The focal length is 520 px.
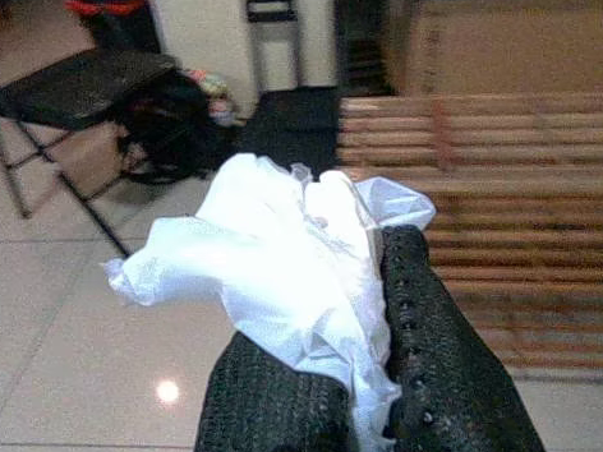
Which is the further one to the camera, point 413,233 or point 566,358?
point 566,358

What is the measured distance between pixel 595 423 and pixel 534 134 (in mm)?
493

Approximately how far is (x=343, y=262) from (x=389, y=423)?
0.072ft

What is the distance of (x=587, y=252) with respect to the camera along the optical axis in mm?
807

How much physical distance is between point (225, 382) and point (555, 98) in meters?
0.851

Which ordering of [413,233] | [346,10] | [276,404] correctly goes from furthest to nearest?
[346,10]
[413,233]
[276,404]

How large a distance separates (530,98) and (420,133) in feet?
0.641

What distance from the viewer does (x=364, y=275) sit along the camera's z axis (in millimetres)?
72

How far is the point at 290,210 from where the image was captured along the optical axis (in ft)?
0.251

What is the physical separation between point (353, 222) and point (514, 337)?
98.7 centimetres

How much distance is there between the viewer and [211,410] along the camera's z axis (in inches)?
2.49

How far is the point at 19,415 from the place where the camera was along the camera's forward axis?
0.977 metres

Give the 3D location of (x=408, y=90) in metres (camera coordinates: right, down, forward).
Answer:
(0.181, -0.233, 0.865)

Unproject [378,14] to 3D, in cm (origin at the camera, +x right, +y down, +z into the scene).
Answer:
(12.2, -33.5, 79.6)

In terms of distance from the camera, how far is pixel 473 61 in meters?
0.827

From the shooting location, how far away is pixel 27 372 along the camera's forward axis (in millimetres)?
1052

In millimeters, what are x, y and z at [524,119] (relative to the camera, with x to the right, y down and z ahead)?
(329, -158, 748)

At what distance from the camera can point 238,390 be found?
0.203ft

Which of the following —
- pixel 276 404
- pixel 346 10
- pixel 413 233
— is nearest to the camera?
pixel 276 404

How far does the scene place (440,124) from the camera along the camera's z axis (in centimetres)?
72.5

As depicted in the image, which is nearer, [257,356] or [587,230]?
[257,356]

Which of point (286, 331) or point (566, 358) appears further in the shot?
point (566, 358)
